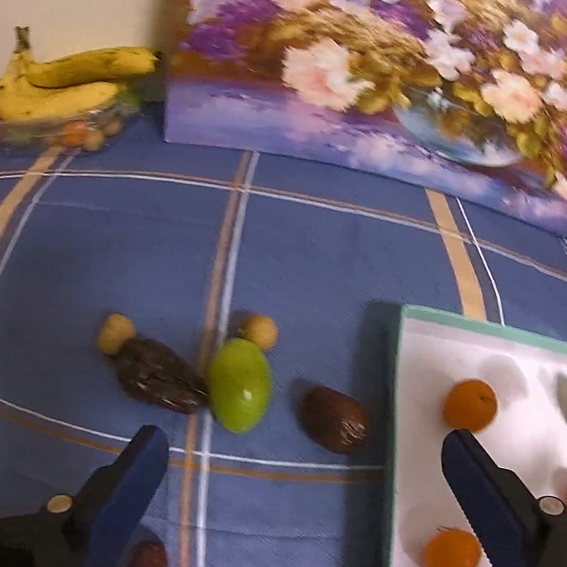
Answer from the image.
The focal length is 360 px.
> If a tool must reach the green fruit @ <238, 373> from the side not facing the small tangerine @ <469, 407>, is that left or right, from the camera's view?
left
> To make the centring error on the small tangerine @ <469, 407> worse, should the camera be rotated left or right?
left
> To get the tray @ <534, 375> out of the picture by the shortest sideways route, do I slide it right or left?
right
